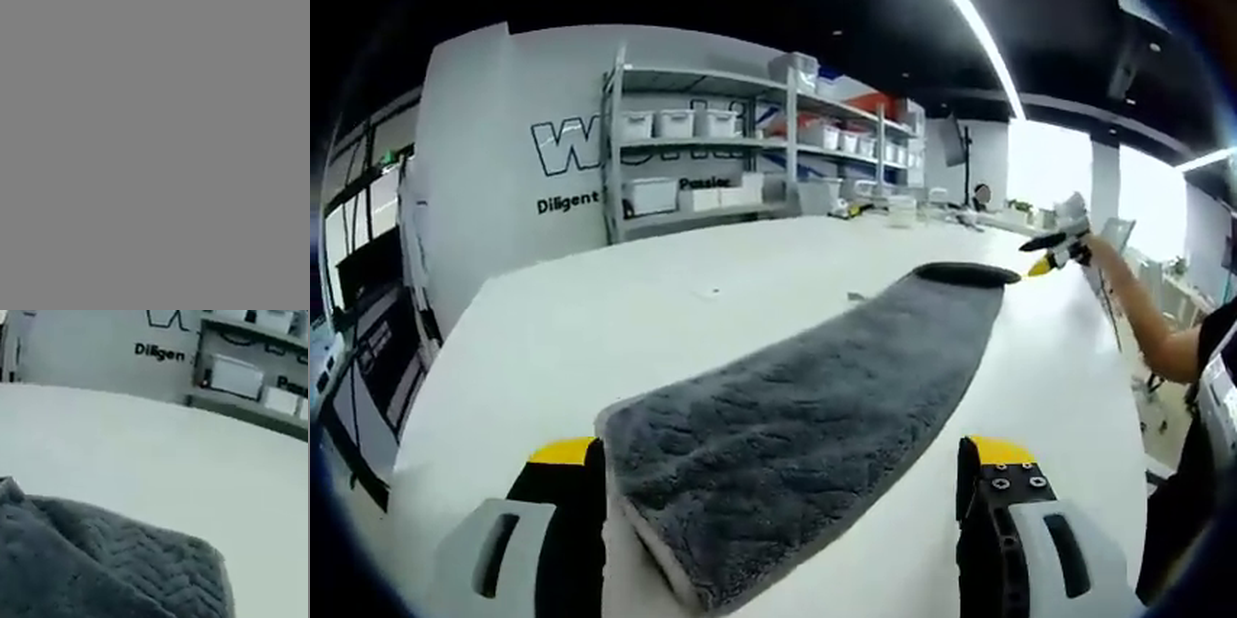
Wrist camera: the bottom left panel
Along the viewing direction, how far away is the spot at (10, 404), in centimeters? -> 73.1 centimeters.
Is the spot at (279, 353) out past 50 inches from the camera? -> Yep.
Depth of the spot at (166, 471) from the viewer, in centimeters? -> 44.3 centimeters.
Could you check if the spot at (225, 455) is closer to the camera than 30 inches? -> Yep.
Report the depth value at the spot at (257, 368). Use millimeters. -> 2057 millimeters.
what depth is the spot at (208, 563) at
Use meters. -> 0.253 meters.
